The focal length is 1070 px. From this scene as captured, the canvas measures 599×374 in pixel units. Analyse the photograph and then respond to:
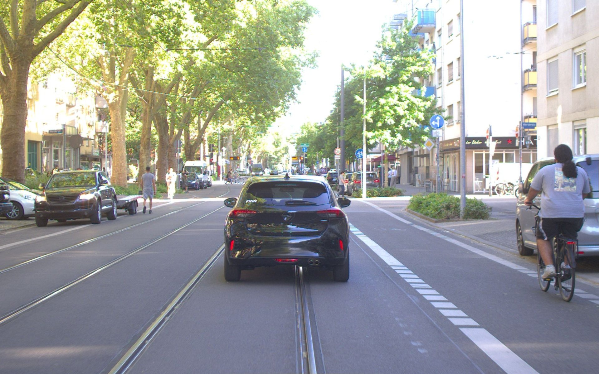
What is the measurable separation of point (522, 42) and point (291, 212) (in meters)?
52.8

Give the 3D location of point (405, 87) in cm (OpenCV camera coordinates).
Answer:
(631, -557, 6267)

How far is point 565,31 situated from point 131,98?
33.3 metres

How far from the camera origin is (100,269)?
1650 cm

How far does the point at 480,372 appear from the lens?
8392mm

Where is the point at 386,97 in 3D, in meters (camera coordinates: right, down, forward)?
(5.31, -5.11, 63.85)

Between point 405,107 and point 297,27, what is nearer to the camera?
point 405,107

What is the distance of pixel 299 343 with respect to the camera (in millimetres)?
9561

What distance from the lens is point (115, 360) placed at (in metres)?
8.63

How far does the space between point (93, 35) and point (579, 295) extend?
156 ft

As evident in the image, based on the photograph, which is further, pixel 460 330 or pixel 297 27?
pixel 297 27

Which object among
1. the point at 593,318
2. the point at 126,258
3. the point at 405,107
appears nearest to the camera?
the point at 593,318

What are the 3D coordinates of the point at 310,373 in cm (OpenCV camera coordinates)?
(10, 145, 819)

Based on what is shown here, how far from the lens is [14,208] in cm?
3337

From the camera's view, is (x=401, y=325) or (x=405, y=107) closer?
(x=401, y=325)

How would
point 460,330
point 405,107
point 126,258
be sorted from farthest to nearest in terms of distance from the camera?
point 405,107, point 126,258, point 460,330

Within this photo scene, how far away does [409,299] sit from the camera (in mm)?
12819

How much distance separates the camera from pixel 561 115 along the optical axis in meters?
43.7

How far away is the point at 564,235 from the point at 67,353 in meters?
6.54

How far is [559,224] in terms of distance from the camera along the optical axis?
504 inches

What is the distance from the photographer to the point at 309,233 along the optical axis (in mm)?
13643

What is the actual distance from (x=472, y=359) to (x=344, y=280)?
16.8 ft

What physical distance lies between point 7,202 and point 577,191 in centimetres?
2386
